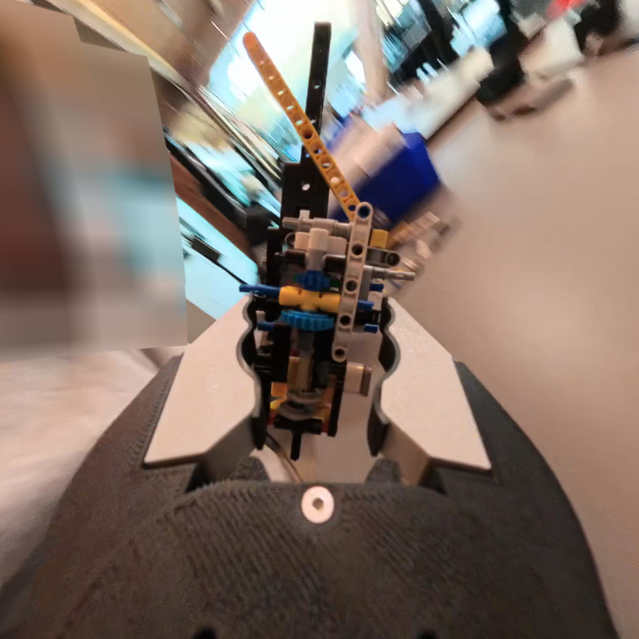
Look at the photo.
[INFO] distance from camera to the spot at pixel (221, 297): 4.384 m
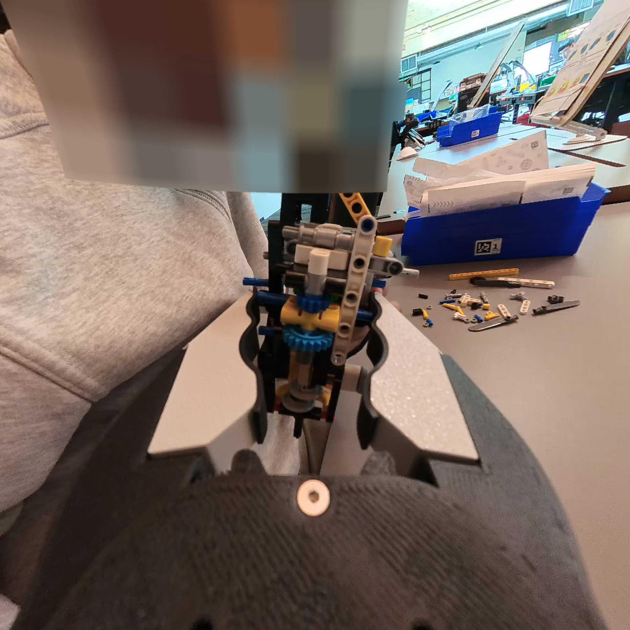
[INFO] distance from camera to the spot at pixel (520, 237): 0.458 m
